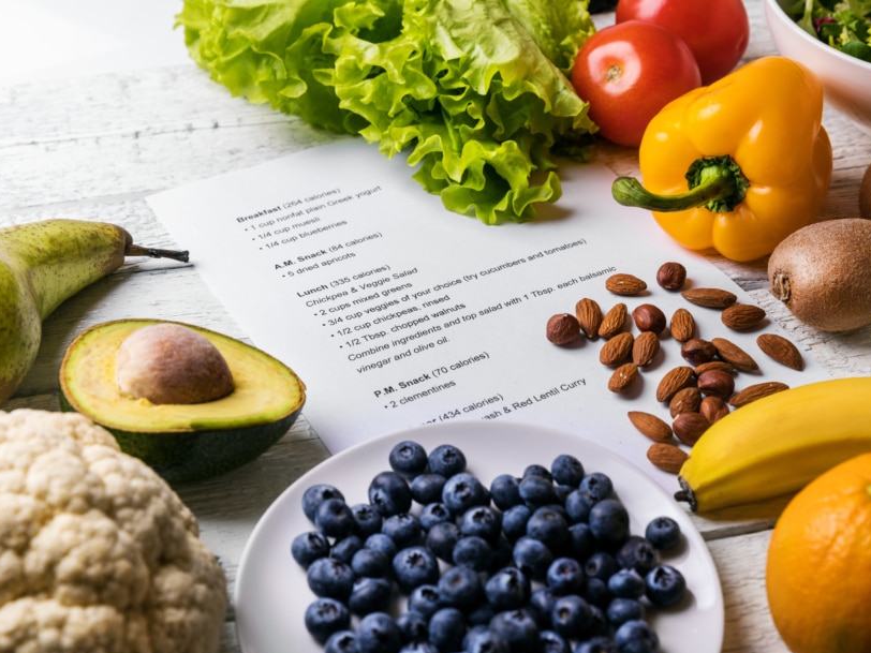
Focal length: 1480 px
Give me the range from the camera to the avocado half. 49.3cm
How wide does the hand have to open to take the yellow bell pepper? 8.4cm
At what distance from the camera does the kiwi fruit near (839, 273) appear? 56.0cm
